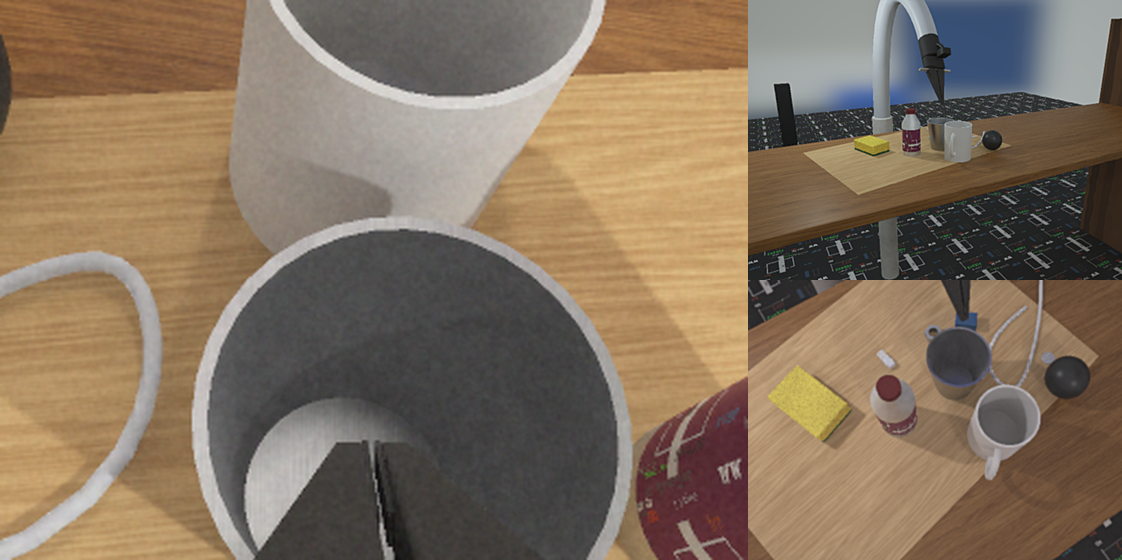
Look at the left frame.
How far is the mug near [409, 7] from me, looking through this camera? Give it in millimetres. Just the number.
319
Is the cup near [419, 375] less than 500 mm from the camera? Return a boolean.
true
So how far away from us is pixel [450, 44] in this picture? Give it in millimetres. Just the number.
325
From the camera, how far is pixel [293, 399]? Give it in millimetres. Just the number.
292
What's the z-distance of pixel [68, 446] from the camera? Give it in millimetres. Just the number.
289
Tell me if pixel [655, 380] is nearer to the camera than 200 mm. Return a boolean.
false
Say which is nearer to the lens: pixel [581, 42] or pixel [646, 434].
pixel [581, 42]
